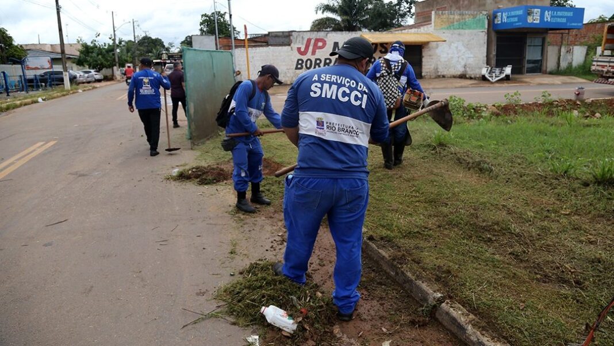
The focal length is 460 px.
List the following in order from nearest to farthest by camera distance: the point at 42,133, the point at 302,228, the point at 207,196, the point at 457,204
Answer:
the point at 302,228
the point at 457,204
the point at 207,196
the point at 42,133

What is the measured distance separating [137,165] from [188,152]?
3.82 ft

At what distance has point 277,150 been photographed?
352 inches

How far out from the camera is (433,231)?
15.5 feet

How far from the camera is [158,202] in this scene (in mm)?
6203

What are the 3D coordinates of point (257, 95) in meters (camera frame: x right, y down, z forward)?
(-0.59, -0.92, 5.52)

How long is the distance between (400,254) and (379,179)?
255 centimetres

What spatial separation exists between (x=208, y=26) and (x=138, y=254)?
5347 cm

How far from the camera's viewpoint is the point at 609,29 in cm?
1836

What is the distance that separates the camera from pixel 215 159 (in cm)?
852

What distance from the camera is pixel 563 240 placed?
4.30 m

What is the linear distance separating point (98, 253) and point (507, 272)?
12.5ft

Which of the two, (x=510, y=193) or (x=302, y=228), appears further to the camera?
(x=510, y=193)

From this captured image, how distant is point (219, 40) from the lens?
2983cm

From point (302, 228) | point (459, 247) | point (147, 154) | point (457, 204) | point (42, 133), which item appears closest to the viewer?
point (302, 228)

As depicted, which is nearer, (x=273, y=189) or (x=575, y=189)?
(x=575, y=189)

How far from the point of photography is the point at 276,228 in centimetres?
521

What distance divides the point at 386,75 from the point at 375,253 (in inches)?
128

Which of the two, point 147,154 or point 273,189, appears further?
point 147,154

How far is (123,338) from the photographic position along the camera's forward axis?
3225mm

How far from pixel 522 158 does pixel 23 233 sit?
652 centimetres

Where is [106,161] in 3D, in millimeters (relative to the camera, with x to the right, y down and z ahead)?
(-3722, -214, 8633)

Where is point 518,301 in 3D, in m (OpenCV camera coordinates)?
(1.55, 0.94, 3.39)
